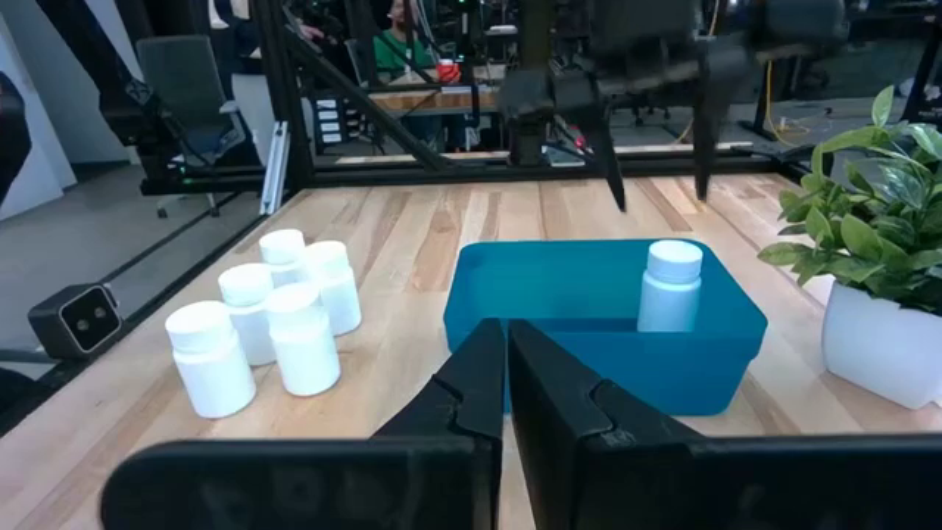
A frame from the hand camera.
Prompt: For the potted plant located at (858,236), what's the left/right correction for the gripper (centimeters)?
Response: Something like 19.6 centimeters to the right.

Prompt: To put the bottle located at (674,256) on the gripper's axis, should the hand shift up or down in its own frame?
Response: In the gripper frame, the vertical direction toward the bottle located at (674,256) is down.

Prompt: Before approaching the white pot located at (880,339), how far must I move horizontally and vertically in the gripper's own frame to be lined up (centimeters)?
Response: Move 23.5 centimeters to the right and 8.6 centimeters down.

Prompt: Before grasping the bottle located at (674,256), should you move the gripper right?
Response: Yes.

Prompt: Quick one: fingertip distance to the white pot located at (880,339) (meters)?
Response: About 0.294 meters straight-line.

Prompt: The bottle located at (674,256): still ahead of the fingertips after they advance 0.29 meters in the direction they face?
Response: No.

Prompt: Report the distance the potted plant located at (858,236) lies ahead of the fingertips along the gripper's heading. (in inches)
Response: 5.7 inches ahead.

